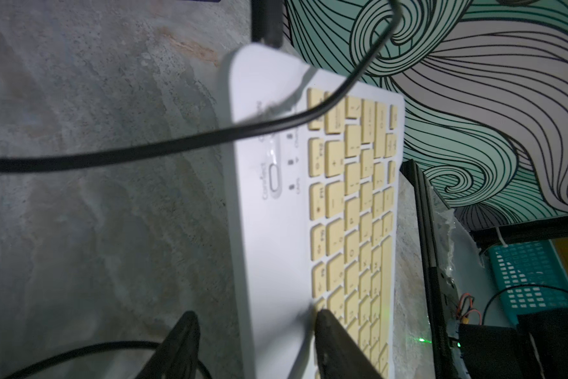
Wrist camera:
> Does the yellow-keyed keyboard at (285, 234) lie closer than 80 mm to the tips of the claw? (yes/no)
yes
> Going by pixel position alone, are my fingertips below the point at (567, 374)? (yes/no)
no
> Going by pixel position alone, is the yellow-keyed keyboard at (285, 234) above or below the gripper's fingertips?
above
